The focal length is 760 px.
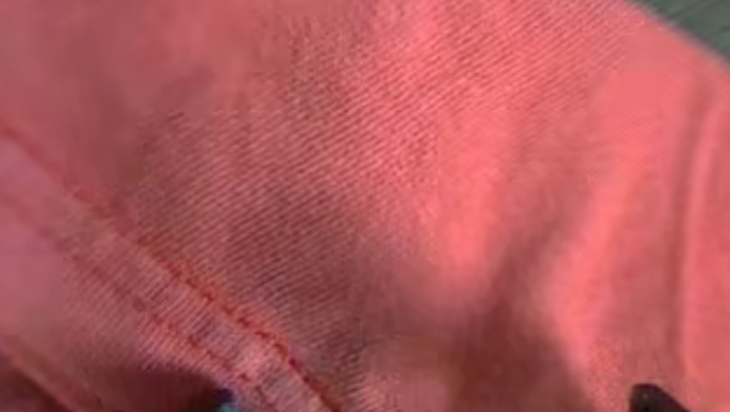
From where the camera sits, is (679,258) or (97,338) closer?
(97,338)

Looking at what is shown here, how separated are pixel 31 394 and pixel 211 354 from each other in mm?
26

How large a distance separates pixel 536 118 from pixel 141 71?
59mm

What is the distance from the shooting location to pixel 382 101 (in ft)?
0.354

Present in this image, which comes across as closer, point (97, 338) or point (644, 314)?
point (97, 338)

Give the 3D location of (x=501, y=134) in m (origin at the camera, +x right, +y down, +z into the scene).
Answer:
(0.022, -0.011, 0.117)

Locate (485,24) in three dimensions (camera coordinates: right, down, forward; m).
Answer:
(0.019, -0.028, 0.114)

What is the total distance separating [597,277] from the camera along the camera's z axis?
4.92 inches

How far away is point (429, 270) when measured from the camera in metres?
0.114

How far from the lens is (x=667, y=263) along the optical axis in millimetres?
132

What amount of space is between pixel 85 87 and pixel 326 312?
1.73 inches

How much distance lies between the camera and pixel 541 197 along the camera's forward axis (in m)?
0.120

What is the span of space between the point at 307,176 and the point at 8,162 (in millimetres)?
38

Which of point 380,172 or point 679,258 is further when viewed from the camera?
point 679,258

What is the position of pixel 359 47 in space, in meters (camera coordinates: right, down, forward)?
(-0.001, -0.022, 0.107)

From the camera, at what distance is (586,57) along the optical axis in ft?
0.401

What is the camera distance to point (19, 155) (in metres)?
0.103

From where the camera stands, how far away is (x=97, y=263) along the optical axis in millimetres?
103

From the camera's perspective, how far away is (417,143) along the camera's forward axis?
4.35 inches
